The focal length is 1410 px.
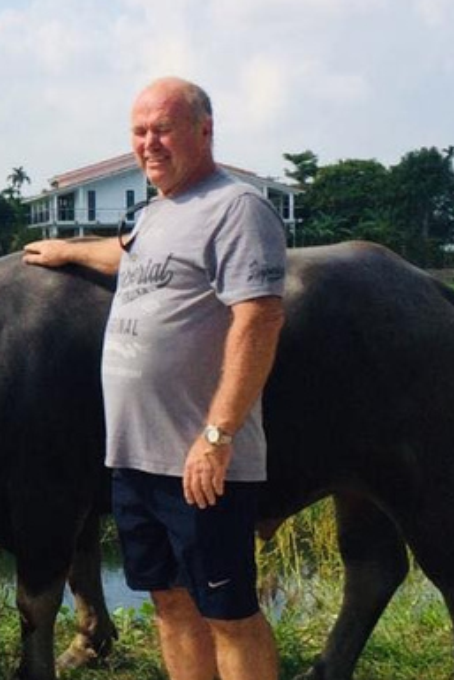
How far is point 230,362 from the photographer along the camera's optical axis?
11.4ft

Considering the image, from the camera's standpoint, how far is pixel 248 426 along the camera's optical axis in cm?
362

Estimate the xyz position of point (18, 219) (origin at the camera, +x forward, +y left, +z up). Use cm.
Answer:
(5852, 870, 501)

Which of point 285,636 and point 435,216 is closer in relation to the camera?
point 285,636

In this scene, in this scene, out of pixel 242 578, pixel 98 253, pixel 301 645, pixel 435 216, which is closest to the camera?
pixel 242 578

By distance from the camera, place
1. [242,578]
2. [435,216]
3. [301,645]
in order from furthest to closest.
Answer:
[435,216] → [301,645] → [242,578]

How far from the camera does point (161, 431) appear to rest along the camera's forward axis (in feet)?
12.0

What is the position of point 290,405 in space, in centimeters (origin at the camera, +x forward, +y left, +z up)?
(458, -21, -21)

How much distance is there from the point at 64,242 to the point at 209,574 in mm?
1584

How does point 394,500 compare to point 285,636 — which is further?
point 285,636

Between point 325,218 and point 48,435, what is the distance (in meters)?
51.1

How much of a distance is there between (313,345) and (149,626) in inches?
76.8

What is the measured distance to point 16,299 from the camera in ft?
15.4

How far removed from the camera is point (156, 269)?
3.65 metres

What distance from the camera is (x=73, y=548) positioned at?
4.69m

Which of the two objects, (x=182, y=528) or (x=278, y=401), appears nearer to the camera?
(x=182, y=528)

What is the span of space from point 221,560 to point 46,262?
1498mm

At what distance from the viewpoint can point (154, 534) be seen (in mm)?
3805

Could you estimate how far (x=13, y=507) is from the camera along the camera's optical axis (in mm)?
4629

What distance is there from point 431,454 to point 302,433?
0.43 m

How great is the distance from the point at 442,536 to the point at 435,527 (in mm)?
36

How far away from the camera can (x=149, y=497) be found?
375cm

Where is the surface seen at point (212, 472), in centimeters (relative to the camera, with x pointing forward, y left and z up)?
(347, 3, -33)
